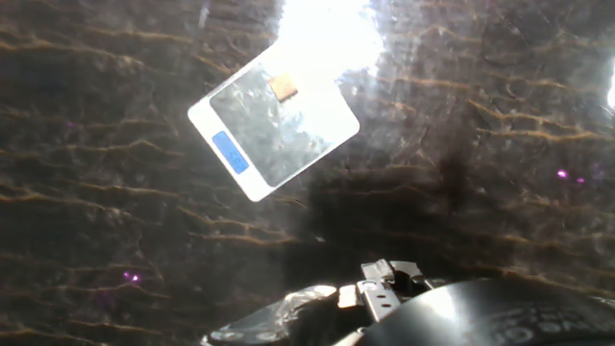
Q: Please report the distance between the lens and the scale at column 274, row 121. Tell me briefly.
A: The depth is 40.5 cm.
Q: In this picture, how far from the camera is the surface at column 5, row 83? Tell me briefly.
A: Roughly 41.7 cm from the viewpoint.
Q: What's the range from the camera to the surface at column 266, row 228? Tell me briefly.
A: Its depth is about 43.0 cm.
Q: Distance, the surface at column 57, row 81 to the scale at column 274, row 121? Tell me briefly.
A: 21.1 cm
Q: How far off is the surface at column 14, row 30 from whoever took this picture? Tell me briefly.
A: The depth is 40.8 cm.
